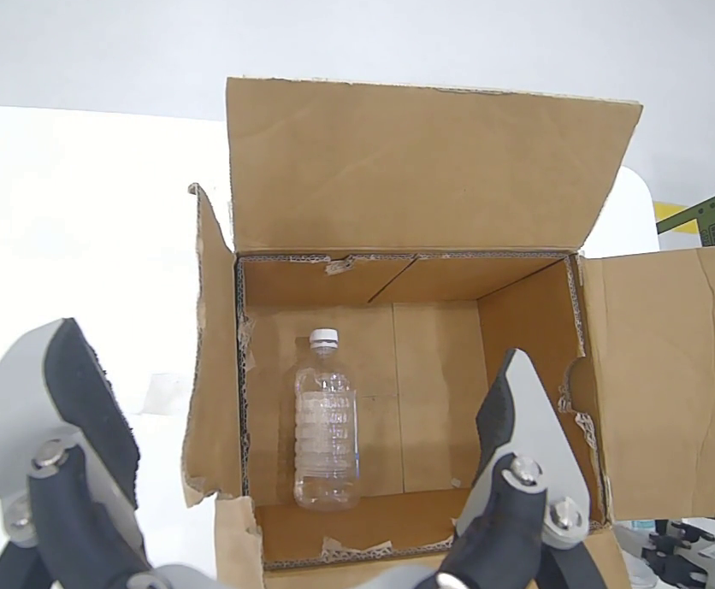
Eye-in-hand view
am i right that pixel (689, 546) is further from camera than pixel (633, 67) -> No
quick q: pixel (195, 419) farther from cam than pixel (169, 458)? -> No
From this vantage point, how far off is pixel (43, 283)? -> 40.8 cm
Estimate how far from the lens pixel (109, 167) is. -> 46.1 cm
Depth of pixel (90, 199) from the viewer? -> 44.5 cm
